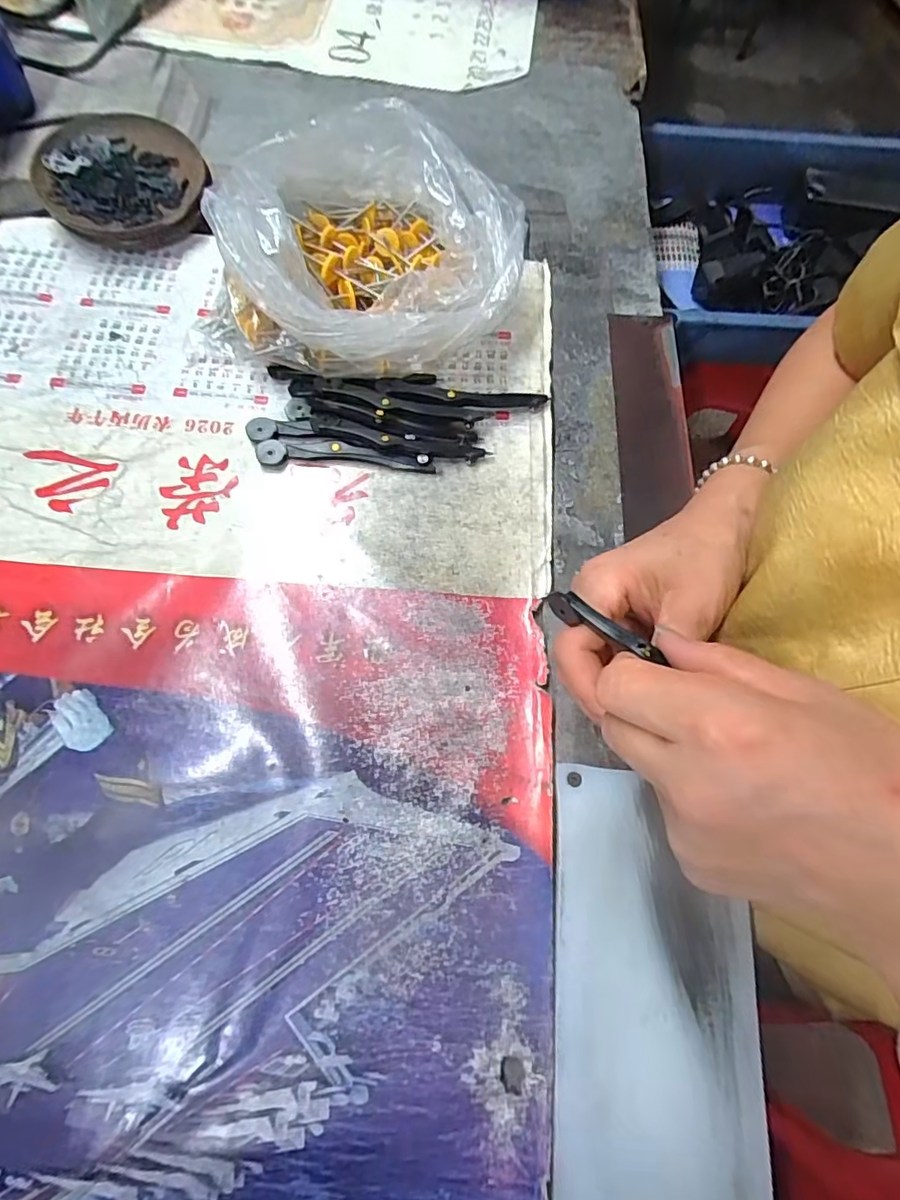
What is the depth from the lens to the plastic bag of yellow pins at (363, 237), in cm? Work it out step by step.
Edges: (203, 215), (526, 215)
Physical size across the line of sight ~ 21.4 cm
Apparent size = 526 - 203 = 323 px
Focal length ~ 560 px
Distance from the camera = focal length * physical size / apparent size = 560 * 21.4 / 323 = 37.1 cm
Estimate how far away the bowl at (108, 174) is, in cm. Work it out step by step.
Edges: (29, 177), (210, 177)
Physical size across the line of sight ~ 13.7 cm
Apparent size = 210 - 29 = 181 px
Distance from the camera = focal length * physical size / apparent size = 560 * 13.7 / 181 = 42.4 cm
